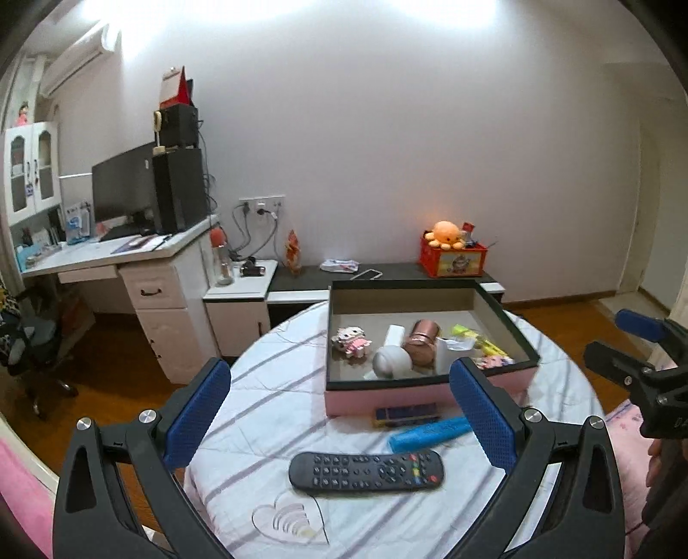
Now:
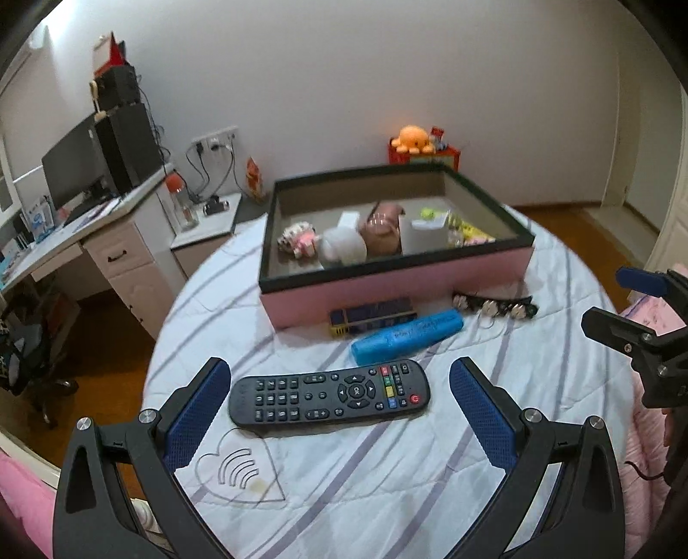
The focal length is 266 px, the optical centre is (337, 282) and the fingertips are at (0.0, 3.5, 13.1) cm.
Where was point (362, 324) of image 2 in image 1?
[399, 421]
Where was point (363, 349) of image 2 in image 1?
[400, 440]
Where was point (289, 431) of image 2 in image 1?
[336, 495]
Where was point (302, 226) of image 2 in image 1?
[354, 331]
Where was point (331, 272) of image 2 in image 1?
[383, 382]
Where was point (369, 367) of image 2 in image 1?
[402, 454]
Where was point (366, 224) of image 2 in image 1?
[408, 339]
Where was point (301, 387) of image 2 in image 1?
[351, 464]
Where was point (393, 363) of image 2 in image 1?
[420, 452]
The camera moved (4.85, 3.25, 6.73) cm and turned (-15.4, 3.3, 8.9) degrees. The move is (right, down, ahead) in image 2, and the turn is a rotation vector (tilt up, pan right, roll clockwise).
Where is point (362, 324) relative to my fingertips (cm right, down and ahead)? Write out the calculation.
Same point in image 1: (399, 421)
Lens distortion: too large to triangulate
Estimated depth ≈ 22.8 cm
Right of the camera = (x − centre x) × depth ÷ focal length = (362 − 337) × 22.8 ÷ 266 = 2.1 cm
Down from the camera = (y − centre y) × depth ÷ focal length = (324 − 282) × 22.8 ÷ 266 = 3.6 cm
Offset = (right, down, depth) − fingertips = (2.1, 3.6, 22.8) − (0.0, 3.5, 13.1) = (2.1, 0.1, 9.7) cm
Between the fingers? no
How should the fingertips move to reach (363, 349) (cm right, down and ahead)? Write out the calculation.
Same point in image 1: (400, 440)
Lens distortion: too large to triangulate
Estimated depth ≈ 20.4 cm
Right of the camera = (x − centre x) × depth ÷ focal length = (363 − 337) × 20.4 ÷ 266 = 2.0 cm
Down from the camera = (y − centre y) × depth ÷ focal length = (349 − 282) × 20.4 ÷ 266 = 5.1 cm
Offset = (right, down, depth) − fingertips = (2.0, 5.1, 20.4) − (0.0, 3.5, 13.1) = (2.0, 1.6, 7.3) cm
Between the fingers? no
